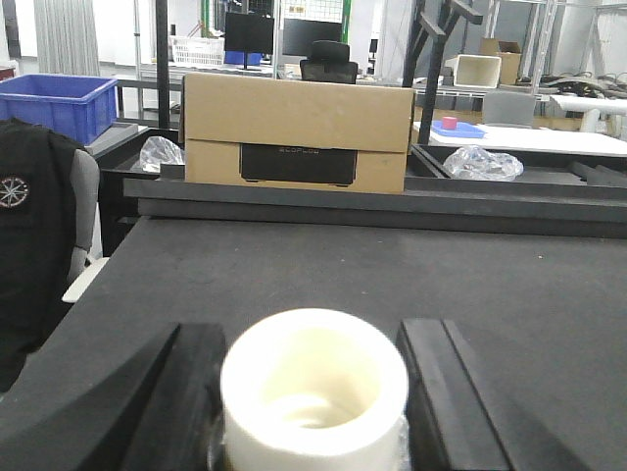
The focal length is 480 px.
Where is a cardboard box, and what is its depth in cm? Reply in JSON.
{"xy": [296, 133], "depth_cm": 95.5}
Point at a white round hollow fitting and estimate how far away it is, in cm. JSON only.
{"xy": [313, 388], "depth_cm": 10.1}
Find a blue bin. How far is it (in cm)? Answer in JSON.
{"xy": [60, 104], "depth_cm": 138.0}
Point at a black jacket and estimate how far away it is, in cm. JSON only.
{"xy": [34, 244], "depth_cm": 103.1}
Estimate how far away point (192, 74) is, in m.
0.91
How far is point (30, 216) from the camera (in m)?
1.03
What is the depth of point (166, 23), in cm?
167.3
